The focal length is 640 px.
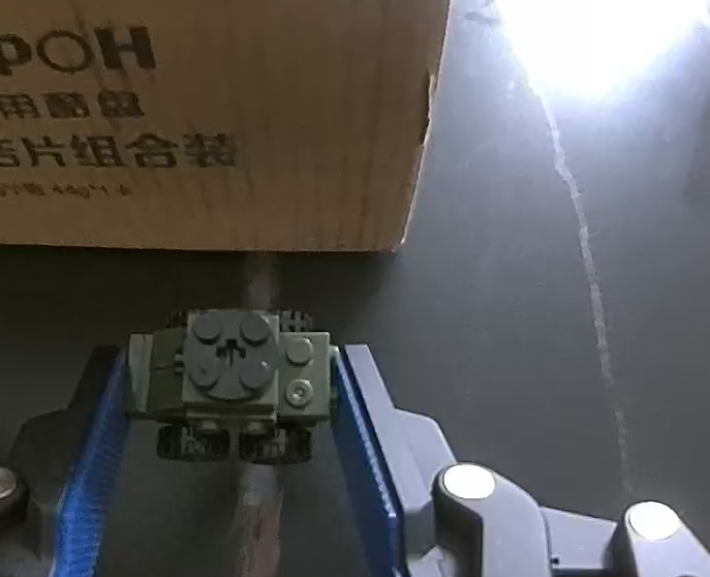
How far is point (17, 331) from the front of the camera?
0.186 m

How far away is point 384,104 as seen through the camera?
0.142m

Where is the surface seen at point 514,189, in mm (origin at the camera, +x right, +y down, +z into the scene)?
(58, -34, 224)

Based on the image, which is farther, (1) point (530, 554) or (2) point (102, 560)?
(2) point (102, 560)

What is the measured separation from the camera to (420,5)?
0.117m

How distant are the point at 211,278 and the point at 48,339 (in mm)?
57

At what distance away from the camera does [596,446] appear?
18.1 cm

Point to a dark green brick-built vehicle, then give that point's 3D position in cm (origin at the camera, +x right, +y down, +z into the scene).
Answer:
(233, 376), at (-2.0, 1.5, 10.7)

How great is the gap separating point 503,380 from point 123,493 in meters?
0.116

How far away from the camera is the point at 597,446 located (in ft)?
0.593

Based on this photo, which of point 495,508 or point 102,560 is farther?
point 102,560

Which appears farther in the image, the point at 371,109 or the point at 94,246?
the point at 94,246

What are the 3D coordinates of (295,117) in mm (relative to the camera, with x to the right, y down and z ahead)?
(-14, -40, 144)

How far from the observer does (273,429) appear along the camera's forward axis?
0.113m

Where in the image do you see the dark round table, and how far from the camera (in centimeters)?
[661,304], 20.4 centimeters

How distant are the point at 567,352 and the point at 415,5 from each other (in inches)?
4.82

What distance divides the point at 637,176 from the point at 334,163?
0.137 meters

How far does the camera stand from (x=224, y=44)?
12.3 cm

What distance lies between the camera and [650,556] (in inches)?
2.83
